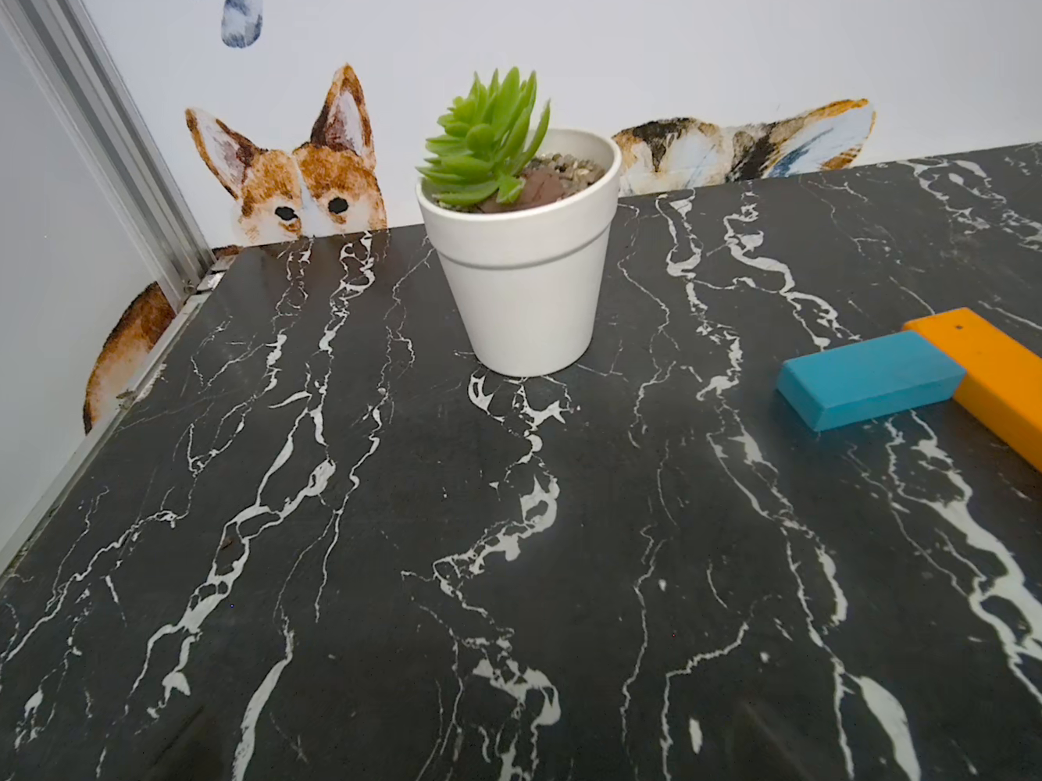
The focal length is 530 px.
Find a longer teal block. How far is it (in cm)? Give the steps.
Position in the image: (871, 379)
Endpoints: (861, 342), (880, 415)
Size in pixels = √((880 − 861)² + (415 − 342)²) = 75 px
Physical size ≈ 3.3 cm
Distance from the camera = focal length × physical size / size in pixels = 530 × 3.3 / 75 = 23.3 cm
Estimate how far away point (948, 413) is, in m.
0.216
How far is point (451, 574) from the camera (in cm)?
20.5
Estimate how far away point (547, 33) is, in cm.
35.3
